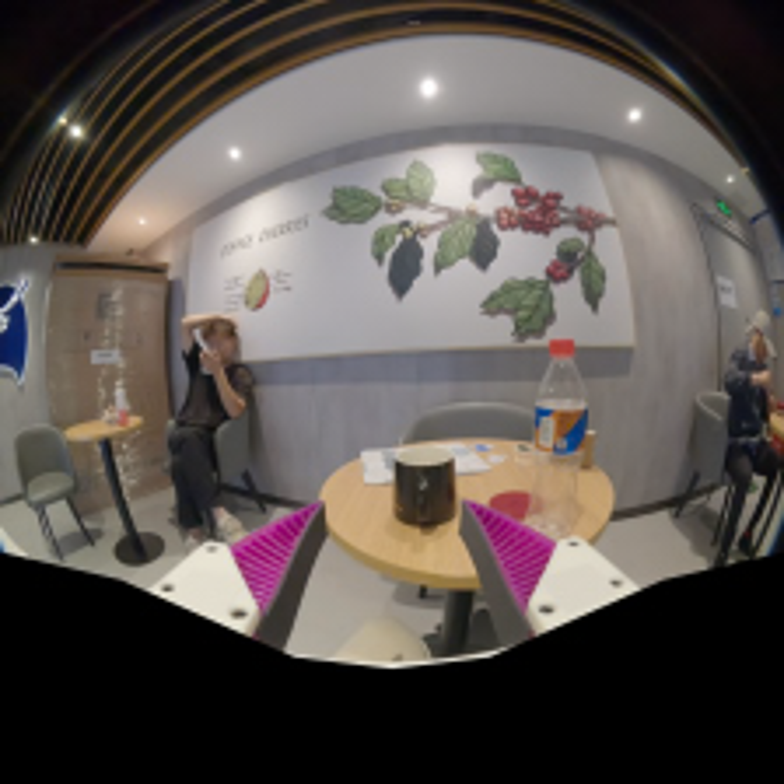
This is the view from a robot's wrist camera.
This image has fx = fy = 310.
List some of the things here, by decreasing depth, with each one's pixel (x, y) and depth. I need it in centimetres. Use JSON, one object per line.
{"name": "coffee cherry wall picture", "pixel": [257, 292], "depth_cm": 176.7}
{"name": "gray chair", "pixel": [232, 439], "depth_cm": 163.2}
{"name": "coffee cherry wall picture", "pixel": [463, 232], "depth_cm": 138.4}
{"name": "gray chair", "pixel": [495, 421], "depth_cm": 126.5}
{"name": "white paper", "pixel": [376, 467], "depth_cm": 66.0}
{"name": "small round wooden table", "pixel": [362, 519], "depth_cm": 43.8}
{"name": "red round lid", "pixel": [516, 505], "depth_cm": 42.9}
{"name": "black mug", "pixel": [425, 477], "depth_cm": 39.9}
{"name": "red round lid", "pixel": [558, 348], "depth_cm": 29.1}
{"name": "clear plastic bottle", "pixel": [561, 404], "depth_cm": 28.6}

